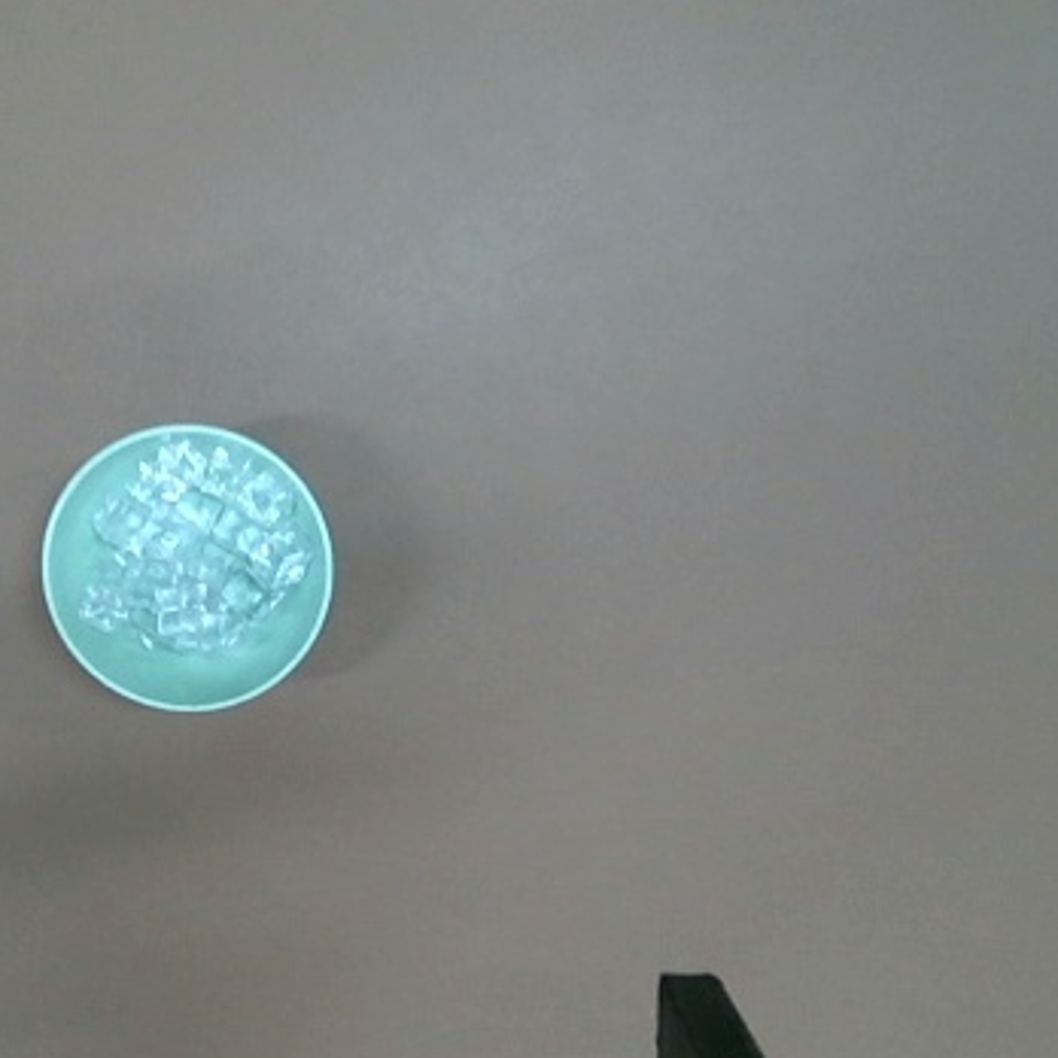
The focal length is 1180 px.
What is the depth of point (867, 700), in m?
0.62
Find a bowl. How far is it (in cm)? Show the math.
Location: (68, 573)
Opposite edges: (85, 465), (291, 671)
Size in the image = √((291 − 85)² + (671 − 465)²) = 291 px
True size ≈ 13.5 cm
Distance = focal length × true size ÷ size in the image = 1180 × 13.5 ÷ 291 = 54.7 cm
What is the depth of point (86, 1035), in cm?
62.9
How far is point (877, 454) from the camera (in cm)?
60.0
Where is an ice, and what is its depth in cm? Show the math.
Location: (196, 554)
Opposite edges: (110, 630), (272, 475)
Size in the image = √((272 − 110)² + (630 − 475)²) = 224 px
True size ≈ 11.0 cm
Distance = focal length × true size ÷ size in the image = 1180 × 11.0 ÷ 224 = 57.9 cm
